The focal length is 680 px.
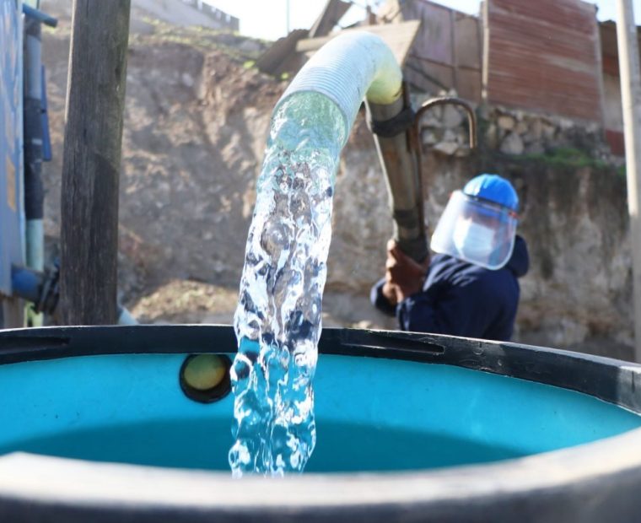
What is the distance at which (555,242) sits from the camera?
8.44 metres

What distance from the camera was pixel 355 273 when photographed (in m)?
7.85

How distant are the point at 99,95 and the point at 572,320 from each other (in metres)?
7.42

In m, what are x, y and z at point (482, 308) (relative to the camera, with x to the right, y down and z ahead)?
(0.57, 0.16, 2.40)

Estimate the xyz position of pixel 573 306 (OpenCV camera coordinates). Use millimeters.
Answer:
(3095, 553, 8375)

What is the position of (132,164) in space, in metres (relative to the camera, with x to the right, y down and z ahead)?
(-2.40, -1.24, 8.73)

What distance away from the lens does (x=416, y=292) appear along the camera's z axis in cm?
255

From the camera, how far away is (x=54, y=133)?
8602 millimetres

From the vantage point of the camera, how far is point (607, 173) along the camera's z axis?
8633 mm

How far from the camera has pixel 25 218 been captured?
4.67 m

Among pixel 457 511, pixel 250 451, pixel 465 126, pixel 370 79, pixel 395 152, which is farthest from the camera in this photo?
pixel 465 126

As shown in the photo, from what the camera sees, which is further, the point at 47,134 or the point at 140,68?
the point at 140,68

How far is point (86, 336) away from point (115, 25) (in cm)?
130

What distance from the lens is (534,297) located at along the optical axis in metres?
8.21

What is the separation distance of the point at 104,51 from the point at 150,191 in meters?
6.58

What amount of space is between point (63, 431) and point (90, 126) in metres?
1.27

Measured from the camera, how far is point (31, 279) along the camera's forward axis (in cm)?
360

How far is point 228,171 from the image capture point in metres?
8.78

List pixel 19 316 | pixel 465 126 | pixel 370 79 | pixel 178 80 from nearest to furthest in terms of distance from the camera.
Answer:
pixel 370 79 → pixel 19 316 → pixel 465 126 → pixel 178 80

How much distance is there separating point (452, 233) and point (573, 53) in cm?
828

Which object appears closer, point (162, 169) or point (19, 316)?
point (19, 316)

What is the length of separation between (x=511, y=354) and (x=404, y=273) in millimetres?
1489

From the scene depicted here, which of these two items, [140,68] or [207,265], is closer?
[207,265]
